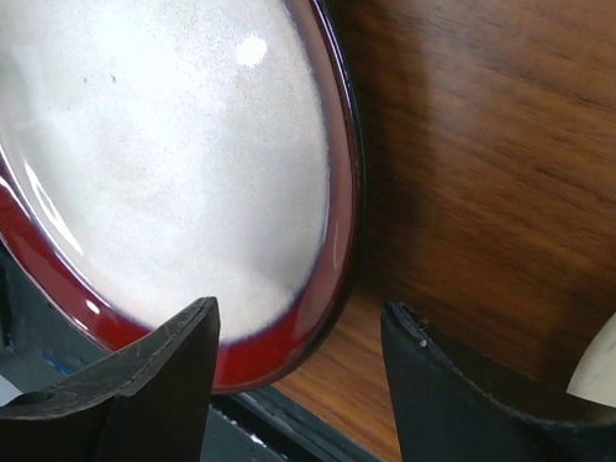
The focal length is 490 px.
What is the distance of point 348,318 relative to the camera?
0.171 m

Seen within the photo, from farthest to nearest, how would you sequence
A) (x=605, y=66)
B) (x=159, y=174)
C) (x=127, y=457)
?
(x=159, y=174) > (x=605, y=66) > (x=127, y=457)

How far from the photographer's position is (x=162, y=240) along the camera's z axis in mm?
189

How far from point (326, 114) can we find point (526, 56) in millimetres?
49

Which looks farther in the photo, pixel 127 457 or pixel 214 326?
pixel 214 326

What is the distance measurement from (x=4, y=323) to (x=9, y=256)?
0.054 metres

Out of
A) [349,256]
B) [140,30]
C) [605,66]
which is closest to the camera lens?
[605,66]

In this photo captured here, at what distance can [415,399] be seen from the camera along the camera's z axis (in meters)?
0.105

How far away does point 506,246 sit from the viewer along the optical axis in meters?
0.133

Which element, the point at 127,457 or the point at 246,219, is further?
the point at 246,219

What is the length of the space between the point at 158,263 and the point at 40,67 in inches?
3.43

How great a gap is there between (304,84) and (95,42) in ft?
0.274

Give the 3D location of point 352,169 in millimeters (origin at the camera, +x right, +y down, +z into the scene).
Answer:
(11, -15, 120)

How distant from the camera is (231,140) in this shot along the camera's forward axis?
153 millimetres

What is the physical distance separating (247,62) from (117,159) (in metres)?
0.074

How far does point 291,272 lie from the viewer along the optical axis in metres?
0.161

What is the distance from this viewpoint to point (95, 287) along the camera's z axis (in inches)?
8.82

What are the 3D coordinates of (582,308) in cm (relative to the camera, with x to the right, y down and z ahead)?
(7.3, 2.1, 12.9)

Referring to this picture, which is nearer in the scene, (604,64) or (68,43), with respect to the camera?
(604,64)

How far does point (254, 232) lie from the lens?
0.534 feet

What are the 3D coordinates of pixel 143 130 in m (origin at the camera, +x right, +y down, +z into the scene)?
(-0.058, -0.035, 0.171)

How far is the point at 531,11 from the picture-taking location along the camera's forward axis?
109 mm

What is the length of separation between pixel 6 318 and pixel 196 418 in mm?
249
